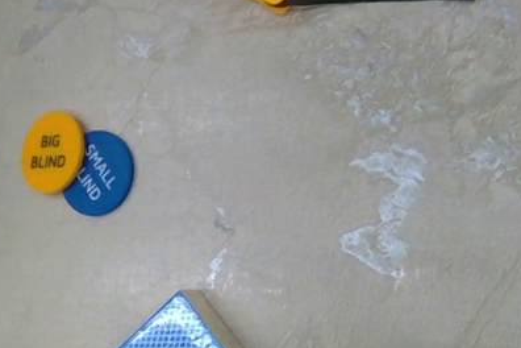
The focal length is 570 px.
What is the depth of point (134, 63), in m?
0.32
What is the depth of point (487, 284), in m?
0.24
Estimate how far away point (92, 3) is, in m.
0.34
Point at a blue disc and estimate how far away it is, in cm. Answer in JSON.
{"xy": [98, 189], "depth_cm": 32.5}
